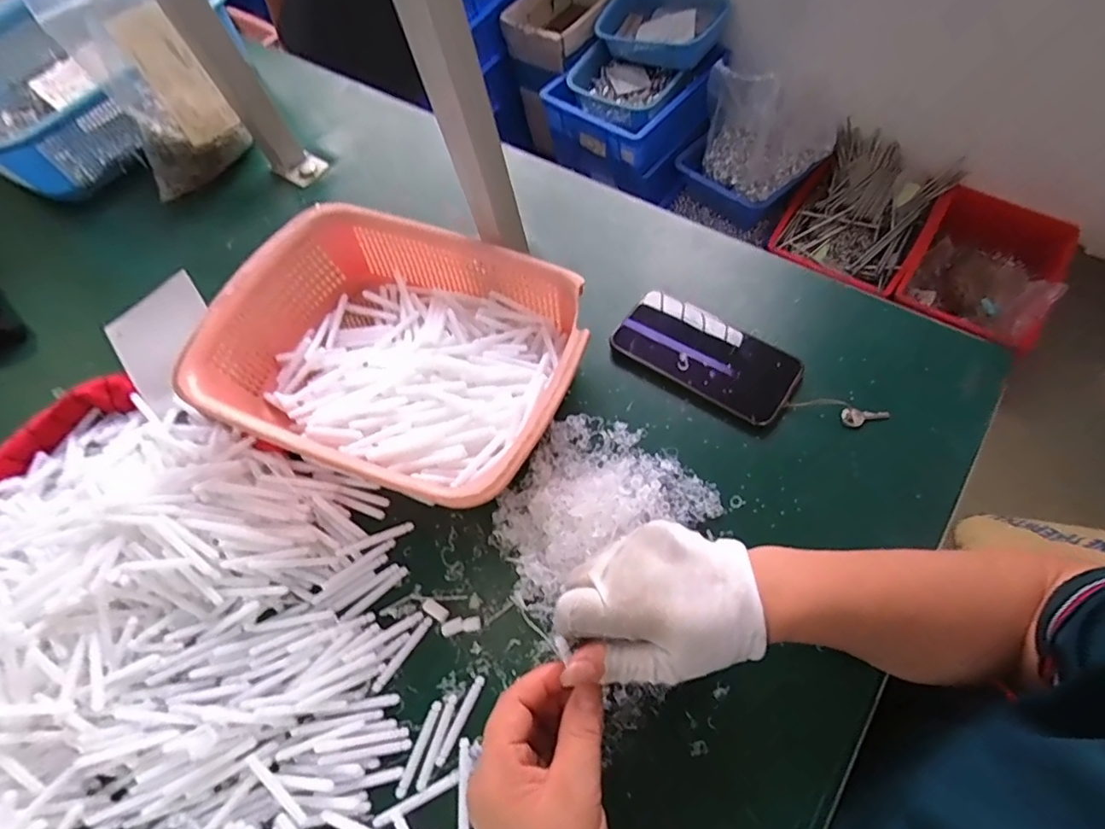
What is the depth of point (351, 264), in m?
0.43
